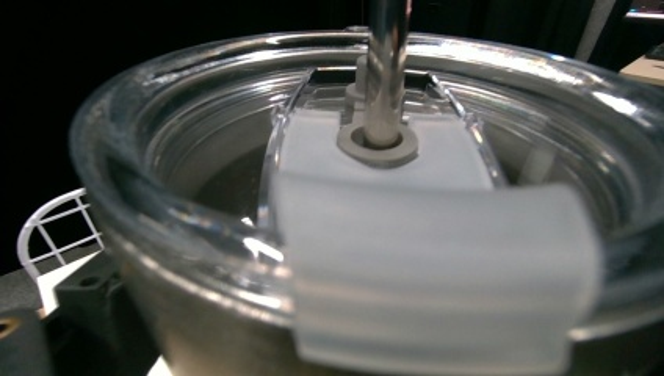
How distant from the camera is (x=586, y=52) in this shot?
4.984 feet

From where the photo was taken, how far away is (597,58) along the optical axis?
1483mm

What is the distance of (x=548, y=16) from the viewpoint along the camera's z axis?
1.542 metres

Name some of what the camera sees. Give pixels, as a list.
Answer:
- metal straw (386, 63)
- clear lid (376, 235)
